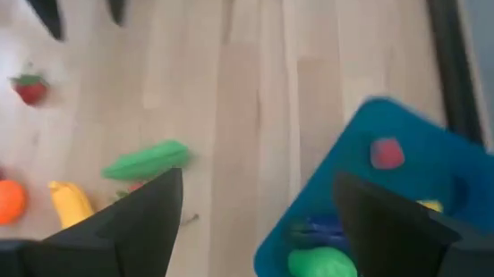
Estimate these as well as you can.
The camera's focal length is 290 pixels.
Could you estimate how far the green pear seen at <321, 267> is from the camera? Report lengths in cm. Maybe 24.5 cm.
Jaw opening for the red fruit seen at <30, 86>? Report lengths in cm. About 3.5 cm, judging by the image.
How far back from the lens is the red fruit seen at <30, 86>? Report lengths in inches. It's 14.8 in away.
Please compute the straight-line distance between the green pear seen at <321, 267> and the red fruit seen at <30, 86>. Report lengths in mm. About 402 mm apart.
